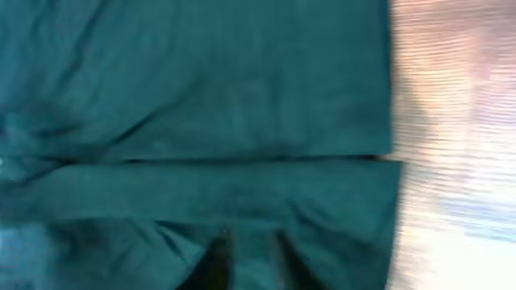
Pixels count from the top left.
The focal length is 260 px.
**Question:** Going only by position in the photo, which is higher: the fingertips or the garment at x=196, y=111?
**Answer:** The garment at x=196, y=111

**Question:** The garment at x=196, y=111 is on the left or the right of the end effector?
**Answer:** Left

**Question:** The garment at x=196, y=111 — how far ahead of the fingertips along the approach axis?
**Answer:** 14.5 cm

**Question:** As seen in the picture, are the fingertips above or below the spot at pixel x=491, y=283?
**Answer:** Above

